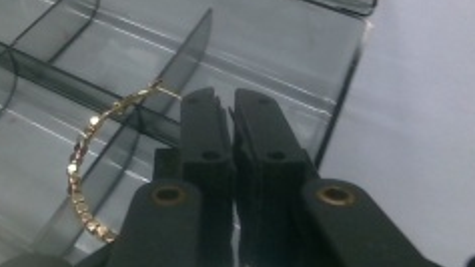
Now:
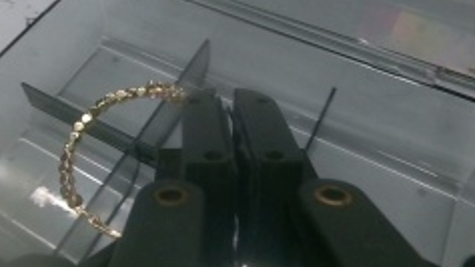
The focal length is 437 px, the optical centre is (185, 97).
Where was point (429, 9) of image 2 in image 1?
out of view
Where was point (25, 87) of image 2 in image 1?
out of view
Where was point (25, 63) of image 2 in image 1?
out of view
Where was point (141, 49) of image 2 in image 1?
out of view
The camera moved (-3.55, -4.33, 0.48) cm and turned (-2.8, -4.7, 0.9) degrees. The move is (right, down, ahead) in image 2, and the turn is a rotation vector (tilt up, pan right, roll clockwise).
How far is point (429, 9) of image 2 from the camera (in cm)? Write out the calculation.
Match in image 1: out of view, so can't triangulate
Depth by eye ≈ 23.4 cm
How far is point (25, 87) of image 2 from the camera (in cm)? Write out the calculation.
Match in image 1: out of view, so can't triangulate
Depth by eye ≈ 18.8 cm
